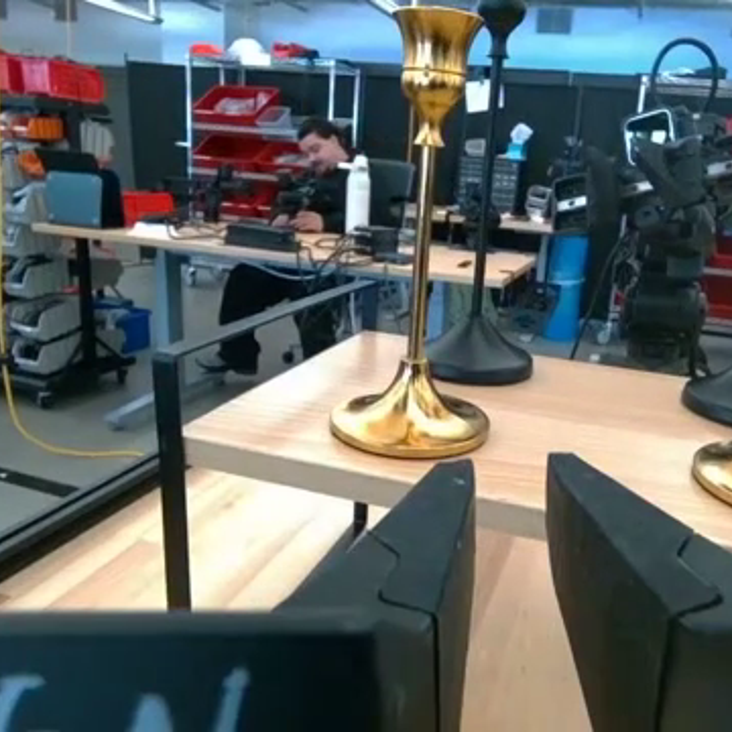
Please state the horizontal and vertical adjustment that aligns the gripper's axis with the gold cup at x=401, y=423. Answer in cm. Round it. left 3, down 5
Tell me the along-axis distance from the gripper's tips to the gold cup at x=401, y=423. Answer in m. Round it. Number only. 0.14
